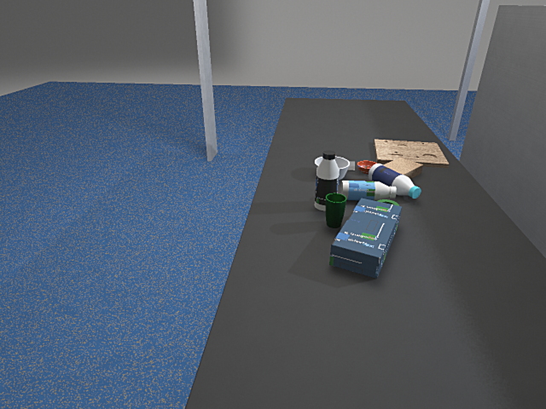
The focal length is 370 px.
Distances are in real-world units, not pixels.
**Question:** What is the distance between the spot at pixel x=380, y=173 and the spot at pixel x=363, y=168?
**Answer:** ~9.3 centimeters

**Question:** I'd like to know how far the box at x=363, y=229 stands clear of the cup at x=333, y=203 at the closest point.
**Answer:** ~1.9 centimeters

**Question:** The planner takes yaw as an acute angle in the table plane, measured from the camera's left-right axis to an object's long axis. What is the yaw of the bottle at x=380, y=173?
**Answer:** ~61 deg

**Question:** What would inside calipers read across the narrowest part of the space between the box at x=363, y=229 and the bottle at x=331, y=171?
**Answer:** ~6.4 centimeters

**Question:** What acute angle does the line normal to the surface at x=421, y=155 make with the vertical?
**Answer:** ~3 deg

